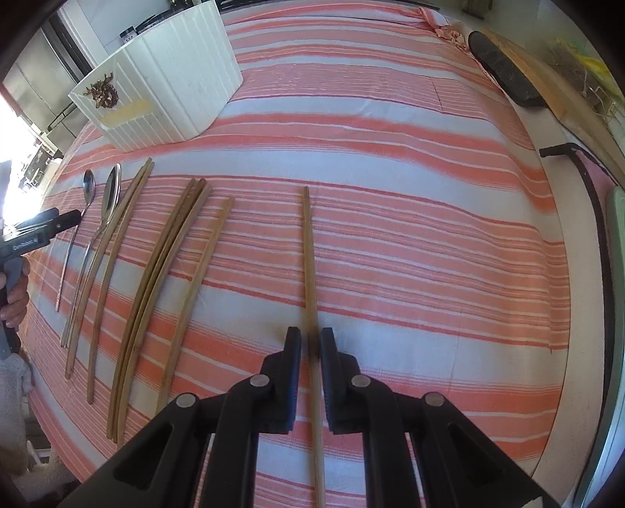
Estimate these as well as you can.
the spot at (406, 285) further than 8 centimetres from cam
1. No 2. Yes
2. Yes
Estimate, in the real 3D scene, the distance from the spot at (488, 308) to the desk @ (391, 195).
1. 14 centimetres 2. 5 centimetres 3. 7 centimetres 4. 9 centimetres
4. 9 centimetres
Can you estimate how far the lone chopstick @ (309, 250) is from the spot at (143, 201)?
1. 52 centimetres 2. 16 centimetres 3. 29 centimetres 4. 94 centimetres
2. 16 centimetres
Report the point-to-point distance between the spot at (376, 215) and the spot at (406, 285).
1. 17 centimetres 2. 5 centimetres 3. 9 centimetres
2. 5 centimetres
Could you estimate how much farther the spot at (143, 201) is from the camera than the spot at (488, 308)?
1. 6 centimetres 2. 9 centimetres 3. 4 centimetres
1. 6 centimetres
